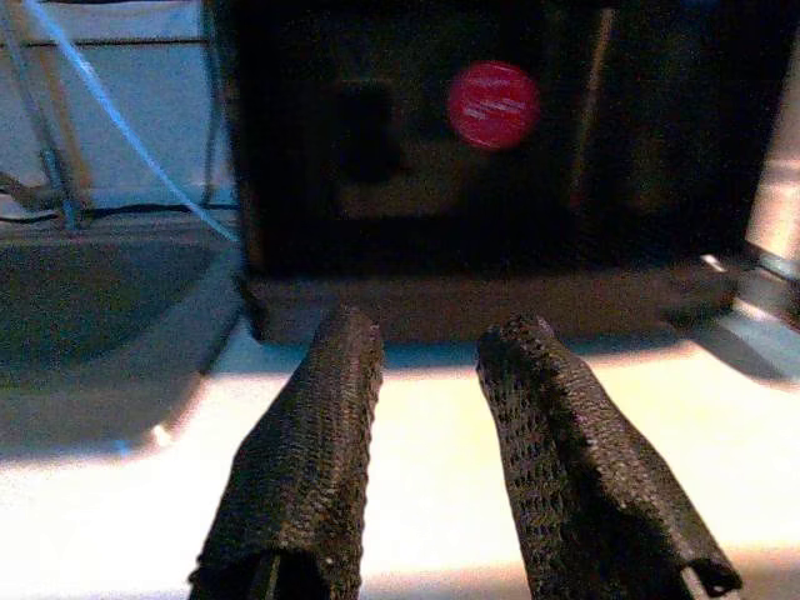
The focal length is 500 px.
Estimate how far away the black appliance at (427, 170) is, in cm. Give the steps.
Real size: about 29.8 cm
Edges: (235, 170), (760, 170)
Size in the image = 760 - 235 = 525 px
Depth = focal length * real size / size in the image = 500 * 29.8 / 525 = 28.4 cm
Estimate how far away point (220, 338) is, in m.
0.308
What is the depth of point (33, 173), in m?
0.604
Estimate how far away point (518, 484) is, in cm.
8.1
